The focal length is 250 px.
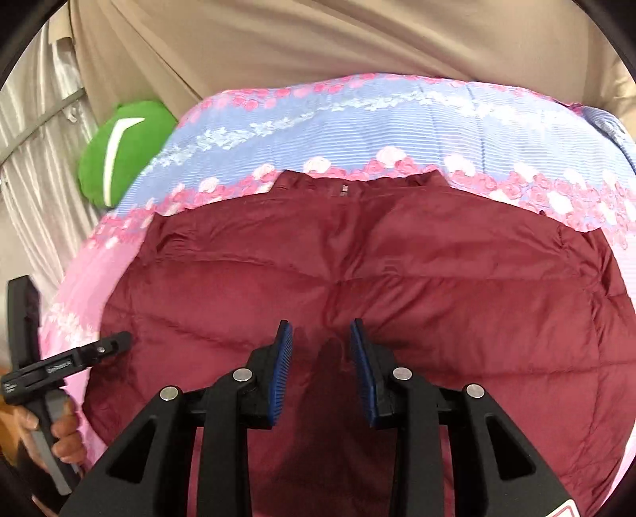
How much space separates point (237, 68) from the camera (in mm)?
397

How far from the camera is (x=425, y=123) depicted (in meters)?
0.28

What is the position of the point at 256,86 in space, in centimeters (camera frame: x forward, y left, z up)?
(44.1, 14.1, 40.2)

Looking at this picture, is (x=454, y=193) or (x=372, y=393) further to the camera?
(x=454, y=193)

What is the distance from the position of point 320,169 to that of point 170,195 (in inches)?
11.93

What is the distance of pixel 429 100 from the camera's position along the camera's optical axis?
0.29 m

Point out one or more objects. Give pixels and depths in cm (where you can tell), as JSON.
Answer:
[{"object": "pink-and-blue rose-printed bedspread", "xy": [398, 115], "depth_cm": 29.3}, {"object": "maroon quilted puffer jacket", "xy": [357, 257]}, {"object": "green plush cushion", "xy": [120, 150]}]

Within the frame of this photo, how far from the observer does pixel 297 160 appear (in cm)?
33.1

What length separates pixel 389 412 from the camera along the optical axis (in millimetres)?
63

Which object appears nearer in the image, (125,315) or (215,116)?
(125,315)

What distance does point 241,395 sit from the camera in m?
0.07

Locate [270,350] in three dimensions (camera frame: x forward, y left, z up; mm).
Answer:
(93, 19, -36)

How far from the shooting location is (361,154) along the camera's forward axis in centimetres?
29.3

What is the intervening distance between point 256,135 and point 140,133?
37.0cm

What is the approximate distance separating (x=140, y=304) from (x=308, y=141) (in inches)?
12.25

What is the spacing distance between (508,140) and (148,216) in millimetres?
628

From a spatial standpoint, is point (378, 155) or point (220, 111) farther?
point (220, 111)

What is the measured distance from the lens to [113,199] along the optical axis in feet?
1.56
